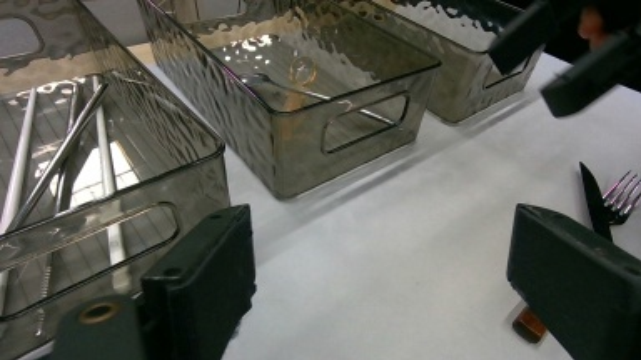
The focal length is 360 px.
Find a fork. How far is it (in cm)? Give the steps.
Position in the image: (623, 195)
Endpoints: (613, 185), (635, 208)
Size in the image = √((635 − 613)² + (208 − 185)²) = 32 px
True size ≈ 2.6 cm
Depth = focal length × true size / size in the image = 360 × 2.6 / 32 = 29.2 cm
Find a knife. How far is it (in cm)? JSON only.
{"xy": [593, 195], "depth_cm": 29.9}
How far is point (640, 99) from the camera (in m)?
0.456
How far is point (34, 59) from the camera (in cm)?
31.5
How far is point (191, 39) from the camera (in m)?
0.269
